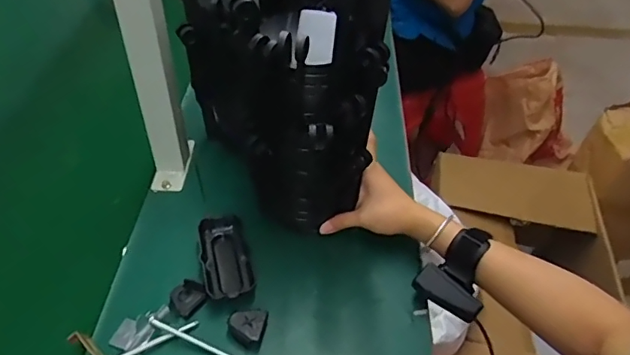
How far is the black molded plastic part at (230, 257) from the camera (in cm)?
56.7
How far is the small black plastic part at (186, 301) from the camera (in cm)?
54.1
